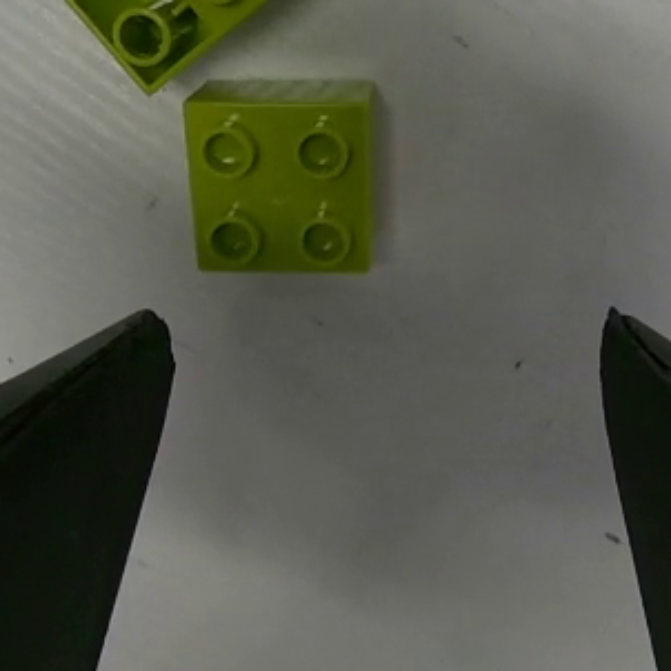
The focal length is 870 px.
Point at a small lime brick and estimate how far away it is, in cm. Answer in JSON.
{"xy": [278, 149], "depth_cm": 15.0}
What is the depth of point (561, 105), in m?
0.167
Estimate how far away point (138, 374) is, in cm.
13.3
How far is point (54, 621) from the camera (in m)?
0.103
